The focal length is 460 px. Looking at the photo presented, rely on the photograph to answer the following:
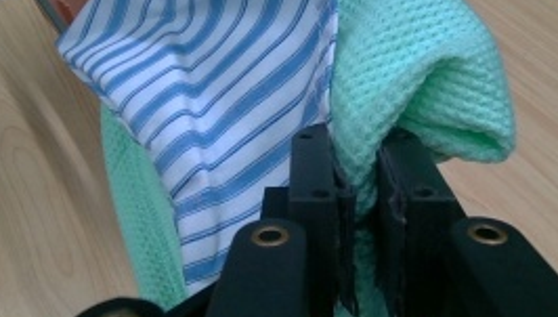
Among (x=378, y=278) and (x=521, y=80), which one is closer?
(x=378, y=278)

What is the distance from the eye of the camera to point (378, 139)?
3.57 inches

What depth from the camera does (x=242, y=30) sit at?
0.125 m

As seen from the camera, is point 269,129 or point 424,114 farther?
point 269,129

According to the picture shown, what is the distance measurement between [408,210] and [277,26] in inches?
2.53

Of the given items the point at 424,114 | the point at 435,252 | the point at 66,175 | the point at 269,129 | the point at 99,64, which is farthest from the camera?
the point at 66,175

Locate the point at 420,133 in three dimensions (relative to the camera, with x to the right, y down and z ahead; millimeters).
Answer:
(31, -6, 98)

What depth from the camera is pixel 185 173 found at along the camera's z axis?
4.62 inches

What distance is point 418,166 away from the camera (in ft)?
0.268

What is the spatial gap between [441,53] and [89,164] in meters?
0.276

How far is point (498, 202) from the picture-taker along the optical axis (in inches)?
11.59

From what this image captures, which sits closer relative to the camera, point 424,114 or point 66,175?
point 424,114

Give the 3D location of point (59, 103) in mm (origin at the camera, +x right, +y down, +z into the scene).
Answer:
(-158, -40, 341)

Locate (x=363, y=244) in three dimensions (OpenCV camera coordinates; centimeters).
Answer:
(1.7, 1.7, 9.2)

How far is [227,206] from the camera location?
4.38 inches

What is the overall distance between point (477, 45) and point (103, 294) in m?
0.244

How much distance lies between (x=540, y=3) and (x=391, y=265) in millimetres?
434

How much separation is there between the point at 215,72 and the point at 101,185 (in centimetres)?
20.1

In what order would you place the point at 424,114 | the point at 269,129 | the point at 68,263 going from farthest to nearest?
the point at 68,263
the point at 269,129
the point at 424,114

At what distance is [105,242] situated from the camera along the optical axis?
28.2cm

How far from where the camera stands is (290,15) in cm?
11.3

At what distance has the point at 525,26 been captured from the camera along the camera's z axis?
391 mm

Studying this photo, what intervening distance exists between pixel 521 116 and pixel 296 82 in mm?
288
